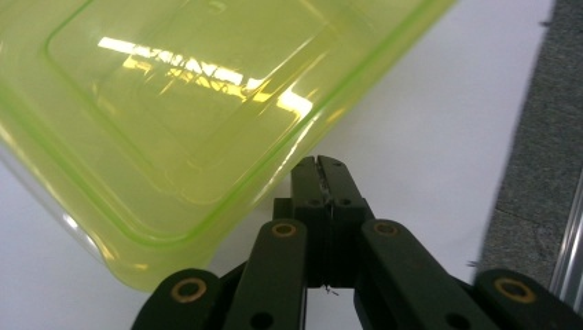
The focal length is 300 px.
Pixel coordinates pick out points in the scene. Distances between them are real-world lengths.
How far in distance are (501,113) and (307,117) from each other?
99 mm

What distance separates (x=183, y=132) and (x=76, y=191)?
0.053 metres

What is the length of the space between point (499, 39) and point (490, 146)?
2.23 inches

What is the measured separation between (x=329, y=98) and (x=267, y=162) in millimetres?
42

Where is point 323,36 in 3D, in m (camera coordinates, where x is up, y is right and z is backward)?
(0.062, 0.016, -0.145)

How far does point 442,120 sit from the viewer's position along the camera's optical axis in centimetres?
14.8

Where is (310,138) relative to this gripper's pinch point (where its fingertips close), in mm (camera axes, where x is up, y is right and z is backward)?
(19, 0, -25)

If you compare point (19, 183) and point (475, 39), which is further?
point (475, 39)

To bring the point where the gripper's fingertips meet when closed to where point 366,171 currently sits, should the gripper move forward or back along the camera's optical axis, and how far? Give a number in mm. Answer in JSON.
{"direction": "forward", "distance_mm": 32}

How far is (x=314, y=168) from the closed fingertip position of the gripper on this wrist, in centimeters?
0.8

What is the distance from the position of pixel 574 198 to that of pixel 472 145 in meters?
0.979

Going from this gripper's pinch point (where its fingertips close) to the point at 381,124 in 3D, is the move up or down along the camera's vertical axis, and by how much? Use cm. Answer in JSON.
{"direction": "up", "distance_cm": 2.6}

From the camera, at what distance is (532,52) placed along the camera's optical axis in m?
0.152

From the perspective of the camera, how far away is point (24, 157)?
0.131m

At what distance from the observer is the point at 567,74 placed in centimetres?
85.8

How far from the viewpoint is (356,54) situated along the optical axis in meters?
0.145

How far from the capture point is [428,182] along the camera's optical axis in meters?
0.145

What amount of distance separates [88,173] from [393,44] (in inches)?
6.26

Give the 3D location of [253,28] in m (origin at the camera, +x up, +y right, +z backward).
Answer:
(0.066, -0.018, -0.144)

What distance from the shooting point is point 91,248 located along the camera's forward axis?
13.0 cm

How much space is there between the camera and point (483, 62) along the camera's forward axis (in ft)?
0.497

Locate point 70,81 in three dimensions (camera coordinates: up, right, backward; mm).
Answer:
(38, -102, -137)

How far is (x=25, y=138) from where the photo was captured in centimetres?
13.2
